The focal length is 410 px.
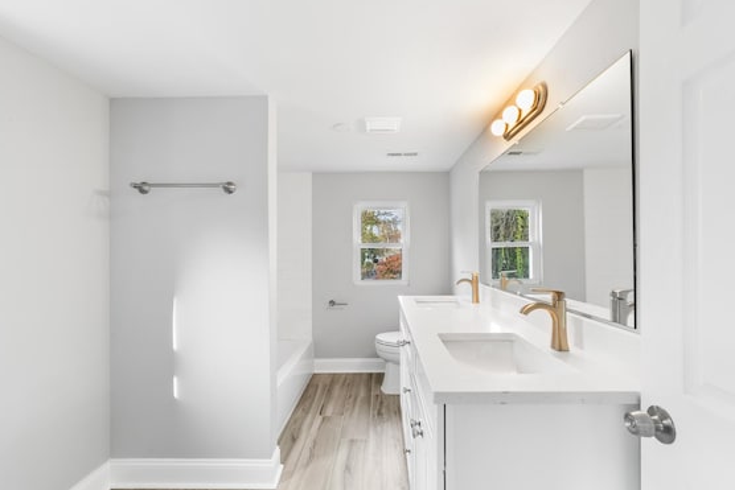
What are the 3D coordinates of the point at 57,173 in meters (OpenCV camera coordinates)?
(-1.46, -0.34, 1.95)

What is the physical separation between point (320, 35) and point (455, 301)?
2263mm

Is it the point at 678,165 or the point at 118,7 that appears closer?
the point at 678,165

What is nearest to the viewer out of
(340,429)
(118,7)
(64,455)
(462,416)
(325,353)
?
(462,416)

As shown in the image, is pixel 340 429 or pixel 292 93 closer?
pixel 292 93

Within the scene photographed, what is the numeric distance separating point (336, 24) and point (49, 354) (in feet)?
6.35

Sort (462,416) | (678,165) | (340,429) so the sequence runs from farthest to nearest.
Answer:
(340,429) → (462,416) → (678,165)

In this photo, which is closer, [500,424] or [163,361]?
[500,424]

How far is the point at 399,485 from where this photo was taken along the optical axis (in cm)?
223

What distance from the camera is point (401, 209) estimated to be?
446 centimetres

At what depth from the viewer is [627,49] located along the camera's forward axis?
4.12 ft

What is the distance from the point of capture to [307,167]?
4126 millimetres

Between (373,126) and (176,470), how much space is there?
7.78ft

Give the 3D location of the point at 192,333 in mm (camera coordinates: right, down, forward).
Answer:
(-983, 497, 2319)

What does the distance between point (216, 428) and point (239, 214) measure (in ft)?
3.96

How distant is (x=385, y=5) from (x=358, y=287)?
3.23 m

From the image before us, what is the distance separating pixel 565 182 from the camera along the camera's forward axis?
1760 millimetres

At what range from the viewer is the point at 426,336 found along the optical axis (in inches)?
68.4

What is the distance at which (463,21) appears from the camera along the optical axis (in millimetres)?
1553

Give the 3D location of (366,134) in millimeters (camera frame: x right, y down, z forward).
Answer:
(-2, -814, 2995)

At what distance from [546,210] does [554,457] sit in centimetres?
118

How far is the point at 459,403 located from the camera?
1.05m

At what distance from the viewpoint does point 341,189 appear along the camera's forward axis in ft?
14.5
